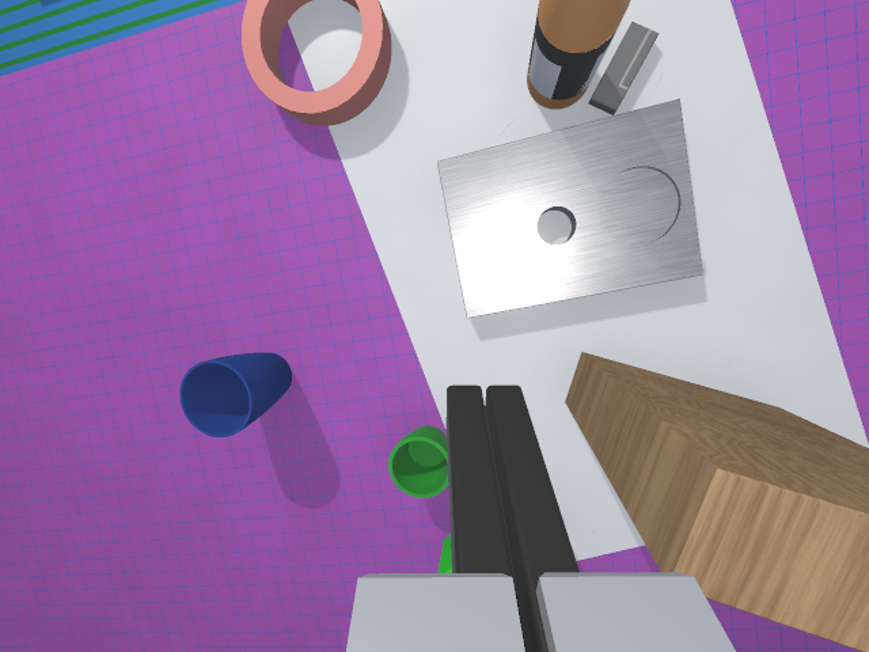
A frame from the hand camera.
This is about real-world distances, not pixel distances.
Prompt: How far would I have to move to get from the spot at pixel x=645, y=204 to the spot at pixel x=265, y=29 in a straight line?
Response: 29.7 cm

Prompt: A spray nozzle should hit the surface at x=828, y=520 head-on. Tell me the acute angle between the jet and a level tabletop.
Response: 90 deg

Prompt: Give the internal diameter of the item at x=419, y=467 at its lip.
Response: 4.1 cm

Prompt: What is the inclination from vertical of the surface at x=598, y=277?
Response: 90 deg

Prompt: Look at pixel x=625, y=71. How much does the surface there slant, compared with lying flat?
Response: 0 deg

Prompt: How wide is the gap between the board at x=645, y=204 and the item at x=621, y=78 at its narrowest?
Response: 0.5 cm

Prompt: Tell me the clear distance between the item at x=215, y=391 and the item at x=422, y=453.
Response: 9.8 cm

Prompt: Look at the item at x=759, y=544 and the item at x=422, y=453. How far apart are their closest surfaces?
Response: 9.1 cm

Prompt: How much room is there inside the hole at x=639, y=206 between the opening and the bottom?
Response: 0.3 cm

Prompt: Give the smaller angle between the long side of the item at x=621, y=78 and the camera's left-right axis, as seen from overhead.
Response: 63 deg

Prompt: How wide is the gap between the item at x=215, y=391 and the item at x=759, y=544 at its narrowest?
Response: 21.8 cm

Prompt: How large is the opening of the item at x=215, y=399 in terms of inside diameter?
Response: 5.2 cm

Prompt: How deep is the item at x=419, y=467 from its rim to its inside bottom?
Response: 3.2 cm

